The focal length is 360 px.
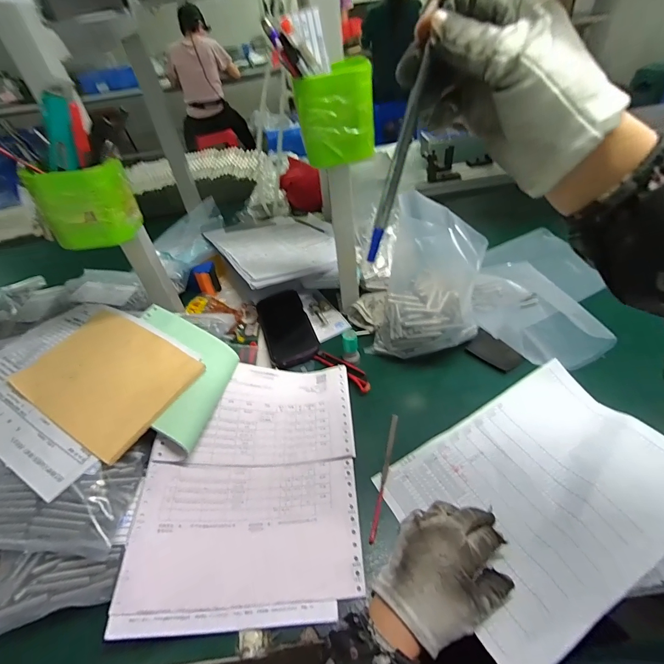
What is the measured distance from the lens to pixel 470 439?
442 millimetres

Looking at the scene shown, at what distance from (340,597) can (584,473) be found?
294 mm

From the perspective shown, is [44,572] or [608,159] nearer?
[608,159]

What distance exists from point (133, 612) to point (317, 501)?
0.197 meters

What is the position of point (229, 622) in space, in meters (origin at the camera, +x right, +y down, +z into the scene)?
(-0.097, 0.275, 0.338)

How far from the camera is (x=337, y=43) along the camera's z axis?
14.52 inches

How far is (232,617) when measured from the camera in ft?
1.119

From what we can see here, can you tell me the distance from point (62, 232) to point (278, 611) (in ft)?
1.485

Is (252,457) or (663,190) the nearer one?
(663,190)

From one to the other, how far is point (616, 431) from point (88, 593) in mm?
594

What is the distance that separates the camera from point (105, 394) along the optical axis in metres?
0.421

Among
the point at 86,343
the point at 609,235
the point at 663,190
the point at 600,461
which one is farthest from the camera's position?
the point at 86,343

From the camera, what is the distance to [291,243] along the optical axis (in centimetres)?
73.6

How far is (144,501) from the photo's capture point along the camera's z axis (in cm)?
38.9

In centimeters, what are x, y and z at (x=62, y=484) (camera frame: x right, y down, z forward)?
(-27.2, 15.4, 36.1)

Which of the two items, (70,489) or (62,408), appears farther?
(62,408)

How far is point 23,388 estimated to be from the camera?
447 millimetres

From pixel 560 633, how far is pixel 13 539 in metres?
0.512

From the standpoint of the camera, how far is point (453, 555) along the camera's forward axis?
1.027ft

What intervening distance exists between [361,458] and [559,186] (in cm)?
34.5

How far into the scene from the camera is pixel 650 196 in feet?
0.587

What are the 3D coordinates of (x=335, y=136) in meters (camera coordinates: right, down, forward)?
(0.003, -0.198, 0.363)

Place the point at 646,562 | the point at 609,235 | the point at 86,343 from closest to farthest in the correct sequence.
the point at 609,235 → the point at 646,562 → the point at 86,343
